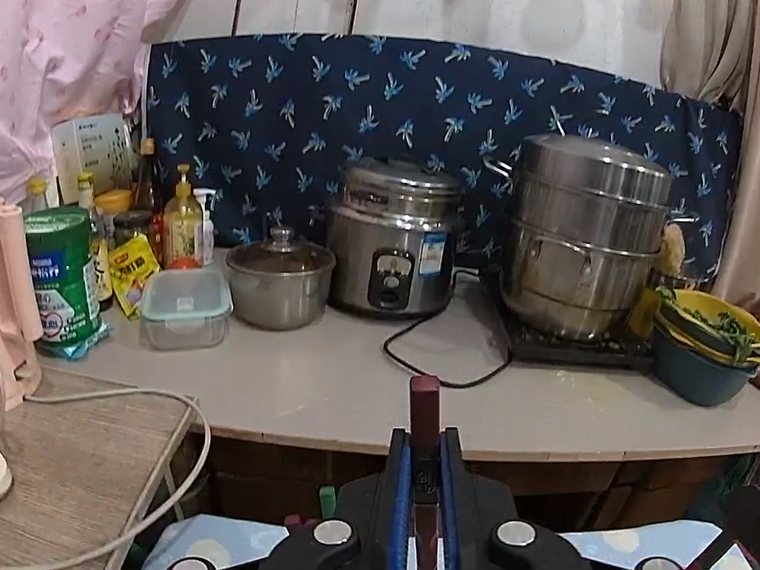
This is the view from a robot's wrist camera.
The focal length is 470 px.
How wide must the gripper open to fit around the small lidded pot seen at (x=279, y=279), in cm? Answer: Roughly 17.9 cm
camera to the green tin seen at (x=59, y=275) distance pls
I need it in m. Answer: Roughly 0.506 m
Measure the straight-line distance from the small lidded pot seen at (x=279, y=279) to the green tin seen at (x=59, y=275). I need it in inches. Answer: Roughly 13.8 in
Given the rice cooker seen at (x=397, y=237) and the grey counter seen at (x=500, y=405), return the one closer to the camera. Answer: The grey counter
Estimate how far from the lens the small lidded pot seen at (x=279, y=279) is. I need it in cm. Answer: Roughly 71.6 cm
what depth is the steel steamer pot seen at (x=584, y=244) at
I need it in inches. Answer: Roughly 27.2 in
